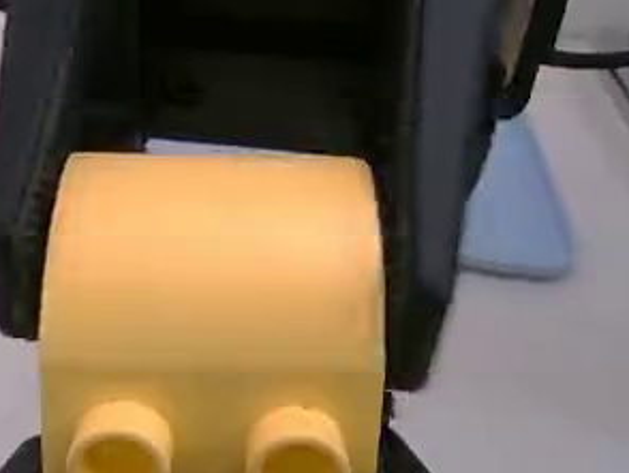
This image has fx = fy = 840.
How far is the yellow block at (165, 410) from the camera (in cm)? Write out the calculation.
Physical size ≈ 3.1 cm
Edges: (41, 410), (381, 410)
Size in the image = 381 − 41 = 340 px
Distance from the camera = focal length × physical size / size in the image = 840 × 3.1 / 340 = 7.7 cm
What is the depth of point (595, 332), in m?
0.488
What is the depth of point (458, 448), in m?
0.405
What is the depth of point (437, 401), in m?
0.431
